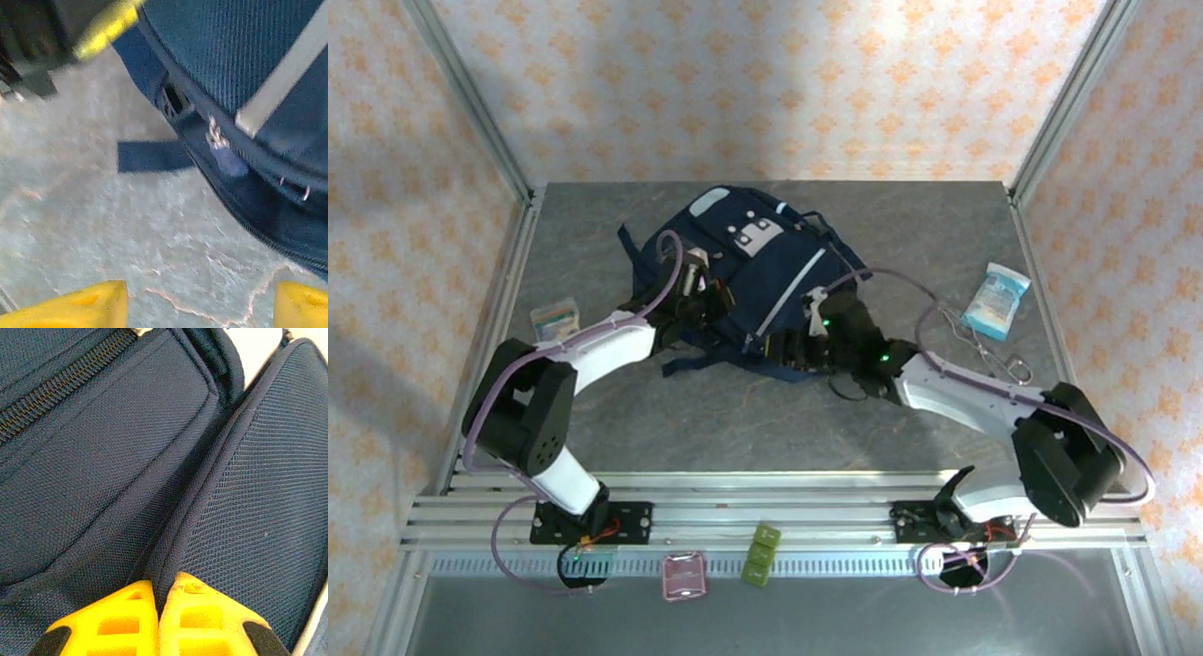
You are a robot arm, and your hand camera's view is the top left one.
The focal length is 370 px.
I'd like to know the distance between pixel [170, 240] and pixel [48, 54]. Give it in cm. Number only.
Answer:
17.1
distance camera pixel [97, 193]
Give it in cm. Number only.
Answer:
35.4
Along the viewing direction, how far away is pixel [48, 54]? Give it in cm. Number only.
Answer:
14.4
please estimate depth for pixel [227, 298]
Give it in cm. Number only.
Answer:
23.2
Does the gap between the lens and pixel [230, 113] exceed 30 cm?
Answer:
nope
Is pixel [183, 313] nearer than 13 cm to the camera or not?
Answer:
nope
